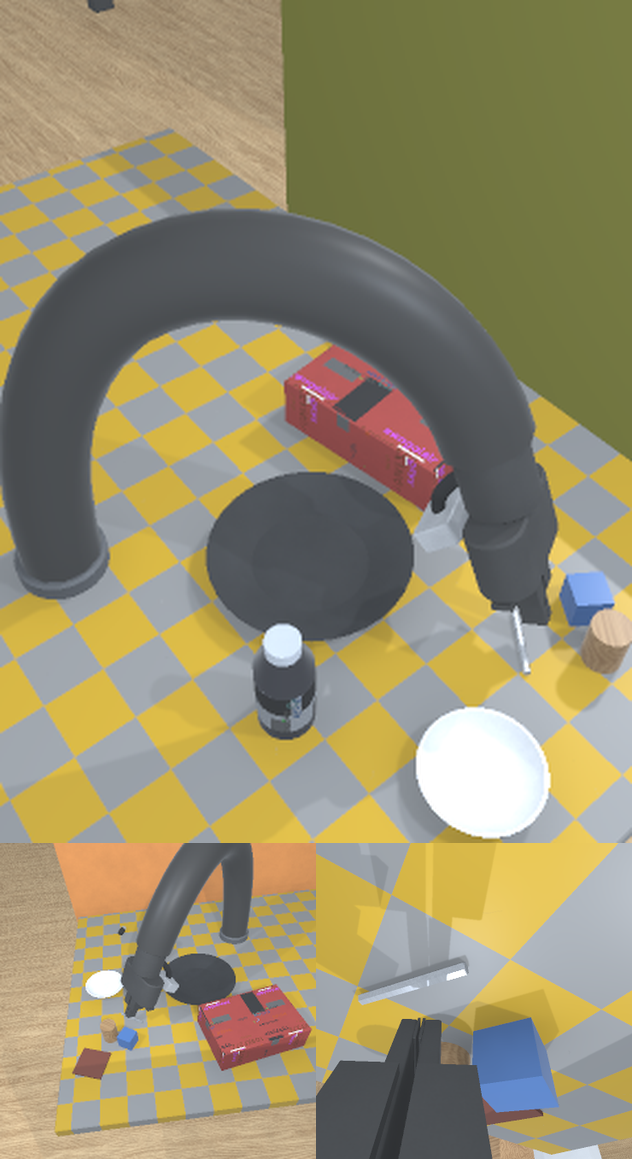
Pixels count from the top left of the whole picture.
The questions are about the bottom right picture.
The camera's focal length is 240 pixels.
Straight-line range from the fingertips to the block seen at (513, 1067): 1.9 in.
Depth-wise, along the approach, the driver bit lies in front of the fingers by 0.8 in.
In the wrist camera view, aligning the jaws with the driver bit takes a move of 0.2 in to the left and 0.8 in up.
